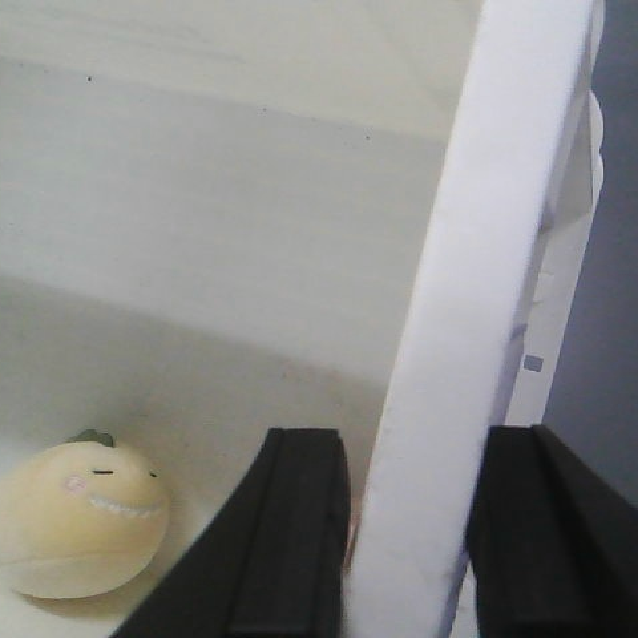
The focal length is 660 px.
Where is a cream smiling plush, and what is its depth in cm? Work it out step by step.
Pixel: (76, 519)
Endpoints: (40, 453), (108, 591)
Span in the image = sqrt((108 - 40)**2 + (591 - 453)**2) = 154 px
True span ~ 6.7 cm
Distance = focal length * true span / span in the image = 660 * 6.7 / 154 = 28.7 cm
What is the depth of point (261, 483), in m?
0.093
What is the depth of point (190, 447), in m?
0.343
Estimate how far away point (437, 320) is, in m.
0.092
